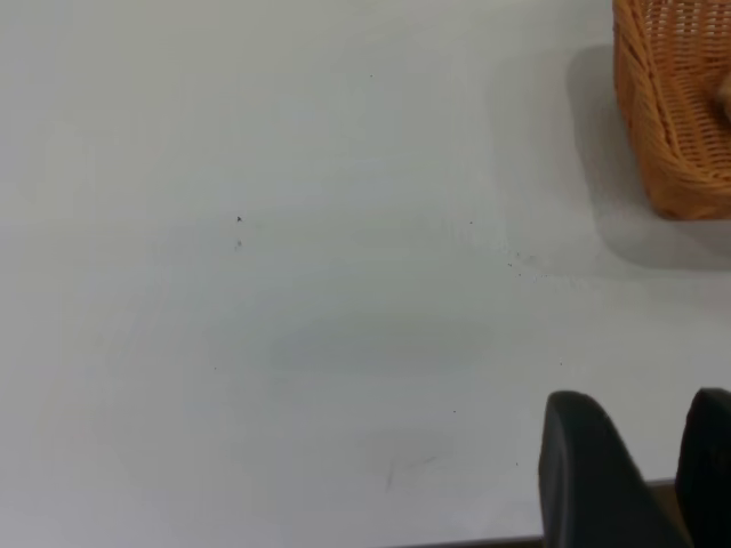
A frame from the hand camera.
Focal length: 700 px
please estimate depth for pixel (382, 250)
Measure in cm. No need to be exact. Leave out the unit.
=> 49
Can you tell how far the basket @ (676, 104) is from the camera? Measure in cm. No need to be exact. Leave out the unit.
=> 52
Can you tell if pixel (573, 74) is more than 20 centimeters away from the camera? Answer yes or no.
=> yes
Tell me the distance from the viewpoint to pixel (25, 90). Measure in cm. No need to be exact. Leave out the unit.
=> 56
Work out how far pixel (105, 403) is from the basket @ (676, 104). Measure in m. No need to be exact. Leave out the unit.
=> 0.45
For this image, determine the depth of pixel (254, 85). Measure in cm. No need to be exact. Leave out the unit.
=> 56
